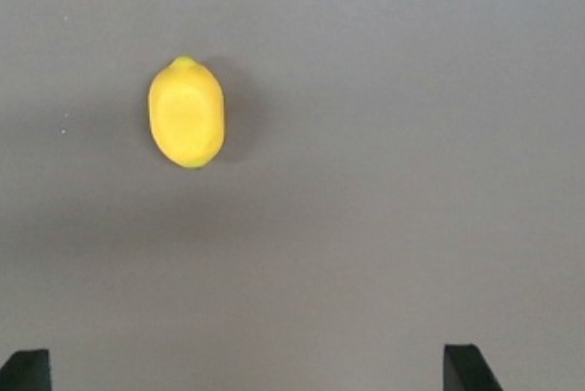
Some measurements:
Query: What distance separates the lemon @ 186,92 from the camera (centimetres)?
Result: I'd say 52.0 cm.
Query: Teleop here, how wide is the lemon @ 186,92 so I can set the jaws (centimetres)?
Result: 5.9 cm or so.
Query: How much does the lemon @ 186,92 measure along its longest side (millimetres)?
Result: 88 mm end to end.
